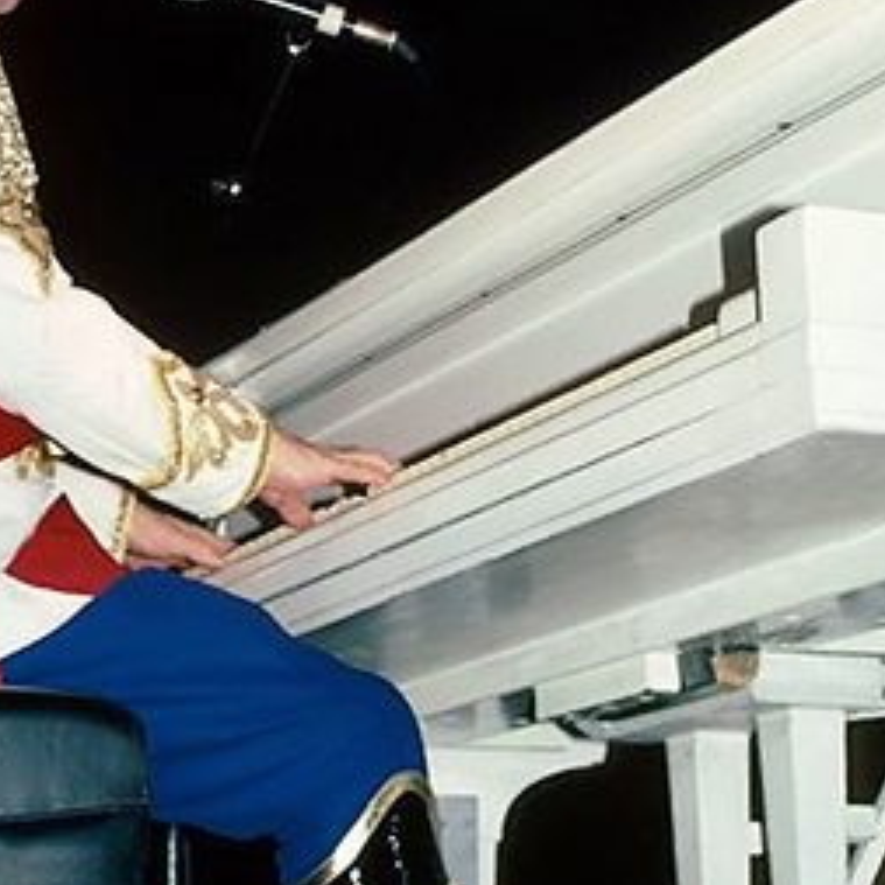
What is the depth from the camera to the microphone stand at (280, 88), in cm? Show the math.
Opposite edges: (306, 34), (222, 204)
Actual size across the view: about 21.8 cm
Apparent size = sqrt((306 - 222)^2 + (204 - 34)^2) = 190 px
Focal length: about 2680 px
Distance from the camera = focal length * actual size / apparent size = 2680 * 21.8 / 190 = 307.5 cm
